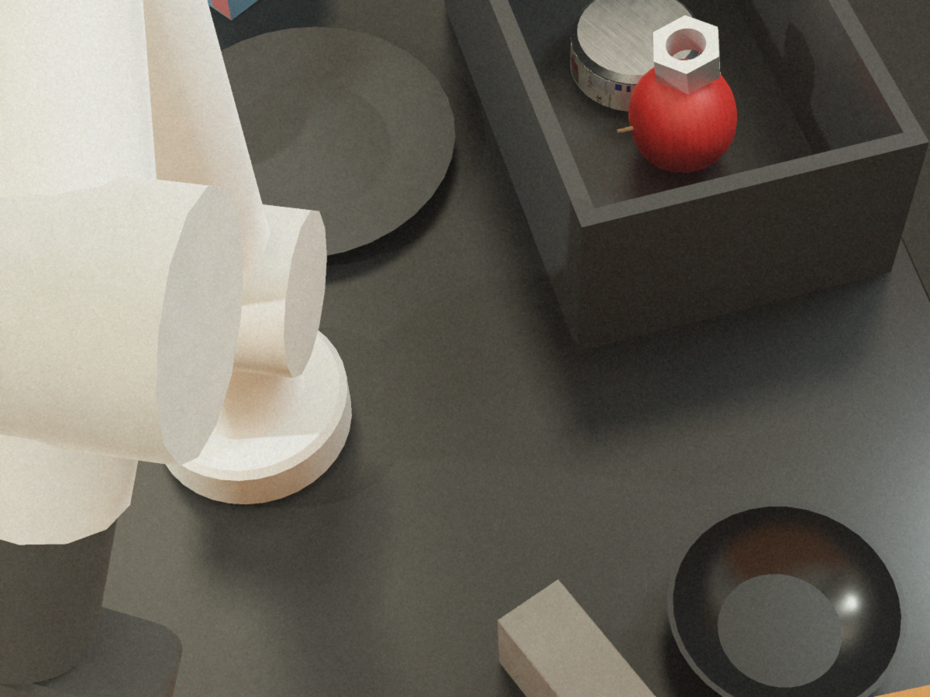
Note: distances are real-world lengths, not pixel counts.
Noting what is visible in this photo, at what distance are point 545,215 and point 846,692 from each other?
32.3cm

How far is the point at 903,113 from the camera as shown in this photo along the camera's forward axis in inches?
36.90

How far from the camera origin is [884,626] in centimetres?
87.3

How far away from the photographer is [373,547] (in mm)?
933

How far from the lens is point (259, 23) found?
1161mm

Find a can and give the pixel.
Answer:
[619, 46]

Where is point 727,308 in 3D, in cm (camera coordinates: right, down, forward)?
(15.7, -2.4, 100.7)

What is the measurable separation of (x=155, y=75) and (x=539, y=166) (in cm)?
34.4

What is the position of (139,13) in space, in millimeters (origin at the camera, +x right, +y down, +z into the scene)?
(-103, -105, 530)

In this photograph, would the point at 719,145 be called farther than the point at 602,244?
Yes

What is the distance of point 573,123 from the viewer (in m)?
1.096

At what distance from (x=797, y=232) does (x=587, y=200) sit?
13.5 cm

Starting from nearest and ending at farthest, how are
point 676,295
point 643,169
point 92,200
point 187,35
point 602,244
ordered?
point 92,200 < point 187,35 < point 602,244 < point 676,295 < point 643,169

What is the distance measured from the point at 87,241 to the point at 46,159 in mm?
31

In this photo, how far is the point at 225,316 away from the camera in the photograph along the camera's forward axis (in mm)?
542

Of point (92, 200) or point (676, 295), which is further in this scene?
point (676, 295)

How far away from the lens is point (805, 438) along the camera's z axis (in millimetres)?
962

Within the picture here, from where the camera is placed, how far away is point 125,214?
488 millimetres
